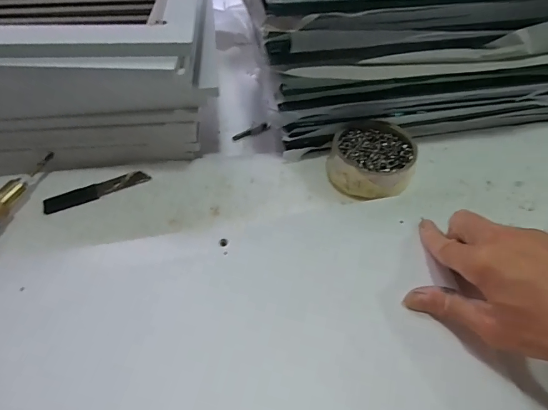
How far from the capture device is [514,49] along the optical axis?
0.36 metres

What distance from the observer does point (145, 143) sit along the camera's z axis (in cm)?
51.0

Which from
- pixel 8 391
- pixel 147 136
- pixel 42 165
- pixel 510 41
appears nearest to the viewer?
pixel 8 391

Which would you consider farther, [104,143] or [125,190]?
[104,143]

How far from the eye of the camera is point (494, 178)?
16.32 inches

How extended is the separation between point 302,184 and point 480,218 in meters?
0.17

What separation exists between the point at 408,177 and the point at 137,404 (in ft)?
1.02

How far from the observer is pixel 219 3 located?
0.60m

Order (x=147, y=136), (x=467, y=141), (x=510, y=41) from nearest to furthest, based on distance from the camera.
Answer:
(x=510, y=41) → (x=467, y=141) → (x=147, y=136)

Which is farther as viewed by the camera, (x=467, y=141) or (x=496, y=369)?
(x=467, y=141)

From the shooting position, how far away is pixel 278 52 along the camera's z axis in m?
0.33

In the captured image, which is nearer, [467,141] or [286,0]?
[286,0]

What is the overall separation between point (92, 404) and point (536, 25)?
1.631 ft

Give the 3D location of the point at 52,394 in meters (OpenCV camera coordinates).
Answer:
(-0.160, 0.137, 0.273)

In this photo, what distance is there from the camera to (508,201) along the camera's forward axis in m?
0.39

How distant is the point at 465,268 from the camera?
10.65 inches

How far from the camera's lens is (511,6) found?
0.34 m

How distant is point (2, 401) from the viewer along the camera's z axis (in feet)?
0.86

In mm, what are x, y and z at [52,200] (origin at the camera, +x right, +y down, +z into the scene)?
(-223, -5, 381)

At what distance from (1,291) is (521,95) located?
0.54 metres

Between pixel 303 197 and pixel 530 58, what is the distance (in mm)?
257

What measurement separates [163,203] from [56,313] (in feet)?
0.44

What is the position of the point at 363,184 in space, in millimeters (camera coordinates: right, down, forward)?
(88, -20, 372)
